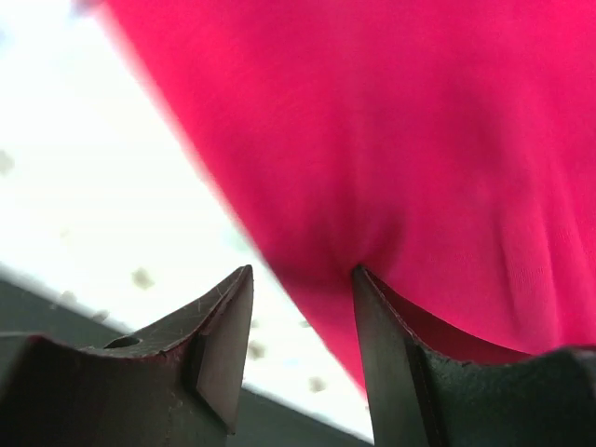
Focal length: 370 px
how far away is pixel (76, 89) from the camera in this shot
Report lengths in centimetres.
13.2 centimetres
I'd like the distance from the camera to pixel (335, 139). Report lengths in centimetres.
12.5 centimetres
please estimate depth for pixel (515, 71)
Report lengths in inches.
4.2 inches
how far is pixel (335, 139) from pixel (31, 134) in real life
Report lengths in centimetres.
12.6 centimetres
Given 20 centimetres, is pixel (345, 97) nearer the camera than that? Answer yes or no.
yes
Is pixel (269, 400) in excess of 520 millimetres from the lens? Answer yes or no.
no
